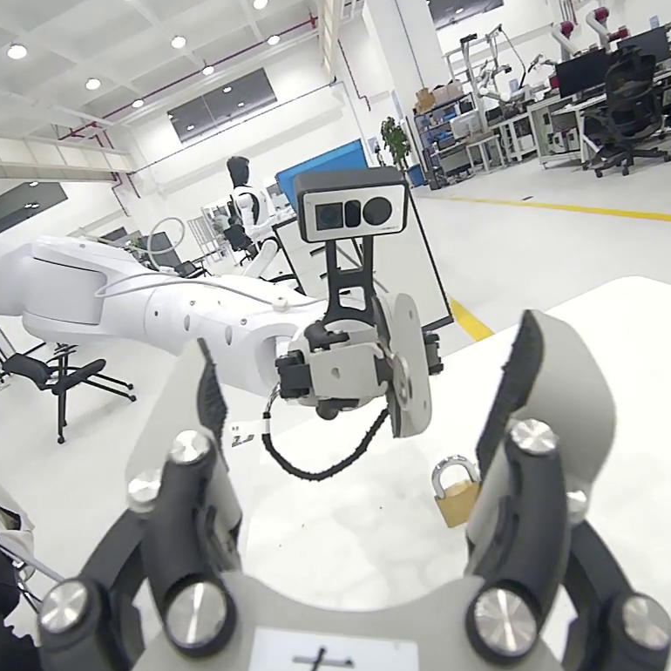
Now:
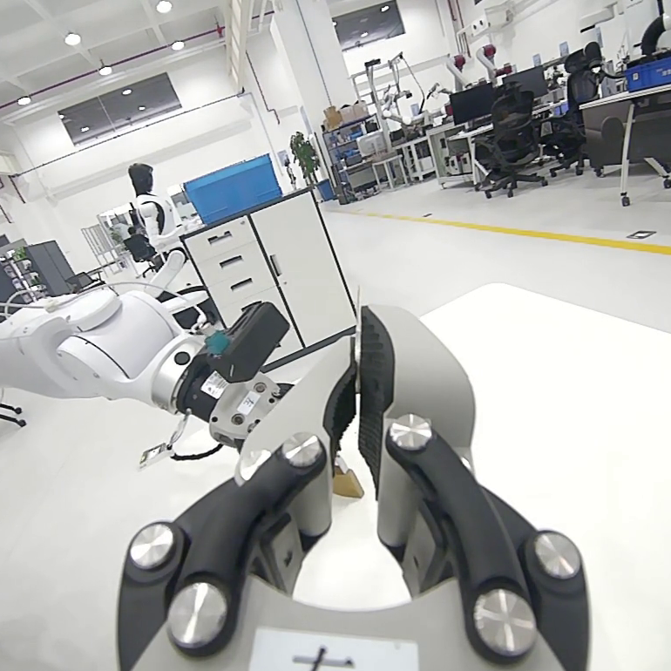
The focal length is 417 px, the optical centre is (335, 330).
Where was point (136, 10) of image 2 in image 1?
[234, 8]
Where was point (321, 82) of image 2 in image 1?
[414, 64]
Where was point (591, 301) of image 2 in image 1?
out of view
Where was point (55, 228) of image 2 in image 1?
[165, 220]
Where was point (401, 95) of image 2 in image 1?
[499, 70]
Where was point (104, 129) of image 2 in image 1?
[207, 126]
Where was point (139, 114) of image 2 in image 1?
[239, 110]
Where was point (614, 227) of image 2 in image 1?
out of view
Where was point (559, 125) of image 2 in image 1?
out of view
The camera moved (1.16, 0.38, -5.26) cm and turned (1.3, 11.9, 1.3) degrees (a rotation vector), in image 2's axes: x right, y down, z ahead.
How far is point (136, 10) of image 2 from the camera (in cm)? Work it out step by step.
In image 1: (234, 8)
Lens distortion: too large to triangulate
Depth: about 565.9 cm
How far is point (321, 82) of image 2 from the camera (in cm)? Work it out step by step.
In image 1: (414, 64)
Lens distortion: small
Corrected for the turn = (414, 64) rotated by (-1.3, -11.9, -1.3) degrees = (320, 80)
Disparity in y = 80 - 82 = -2 px, too small to triangulate
Depth: about 540.6 cm
